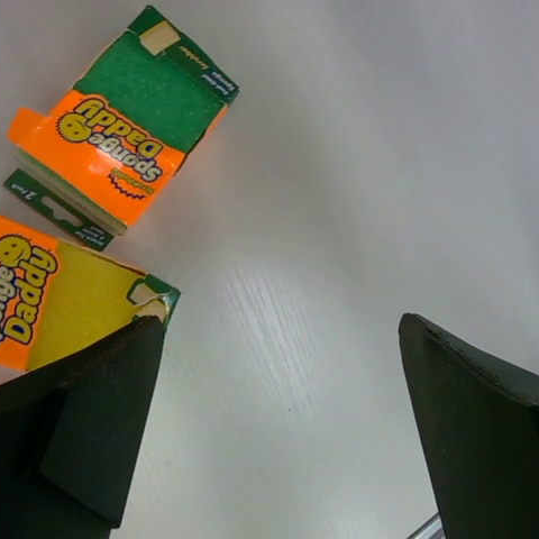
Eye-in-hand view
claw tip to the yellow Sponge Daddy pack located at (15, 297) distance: 149 mm
